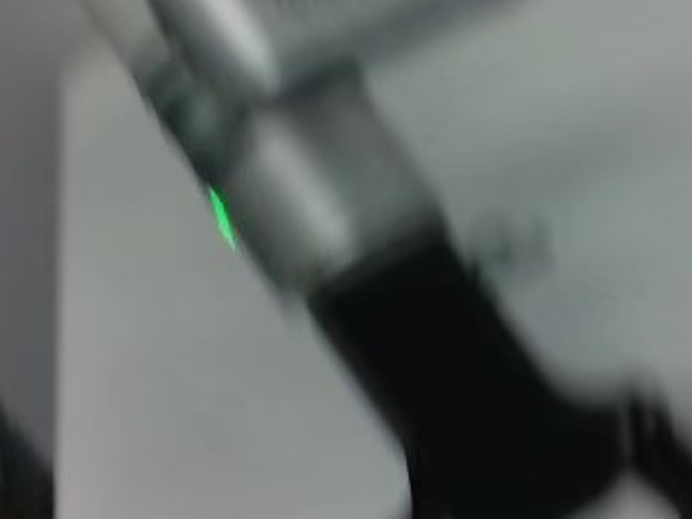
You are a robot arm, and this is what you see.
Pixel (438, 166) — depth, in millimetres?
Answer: 635 mm
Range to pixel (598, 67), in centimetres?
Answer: 66.3 cm
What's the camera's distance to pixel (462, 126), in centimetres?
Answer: 65.4 cm
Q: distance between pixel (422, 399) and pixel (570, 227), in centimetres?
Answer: 25.0 cm
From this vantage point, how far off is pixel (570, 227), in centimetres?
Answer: 58.3 cm
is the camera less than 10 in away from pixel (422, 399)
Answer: no
